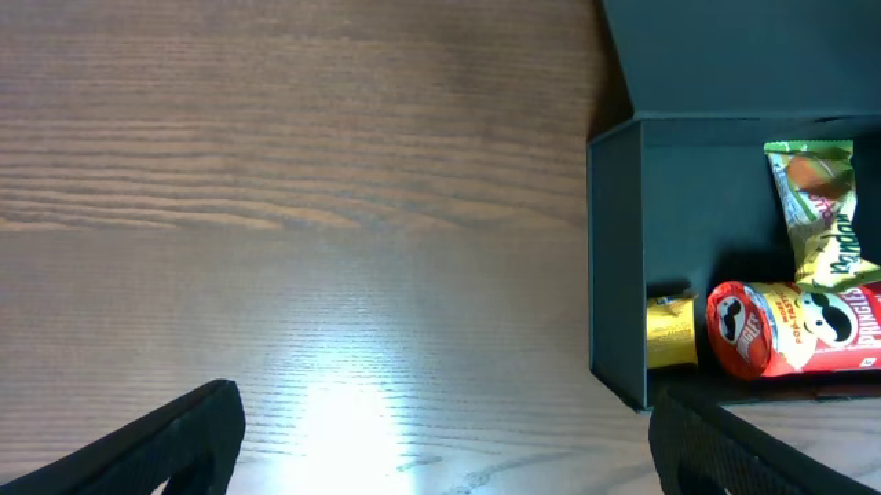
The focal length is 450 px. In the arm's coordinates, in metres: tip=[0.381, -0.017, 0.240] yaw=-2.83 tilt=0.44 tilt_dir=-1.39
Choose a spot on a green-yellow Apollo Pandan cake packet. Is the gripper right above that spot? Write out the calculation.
Green-yellow Apollo Pandan cake packet: pixel (812, 169)
Where the gripper would land: (422, 286)
Error right in the picture ≈ 0.292 m
Error up in the picture ≈ 0.091 m
Picture right, in the arm's axes = (cos(yaw), sin(yaw)) = (cos(-2.83), sin(-2.83)) = (-0.952, -0.307)
Picture up, in the arm's axes = (-sin(yaw), cos(yaw)) = (0.307, -0.952)
Move = error right × picture right + error up × picture up = 0.292 × (-0.952, -0.307) + 0.091 × (0.307, -0.952) = (-0.250, -0.176) m
Target = tip + move = (0.381, -0.017) + (-0.250, -0.176) = (0.131, -0.193) m
Length of the move = √((-0.250)² + (-0.176)²) = 0.306 m
Lined up (within 0.02 m)? 0.306 ≥ 0.02, so no
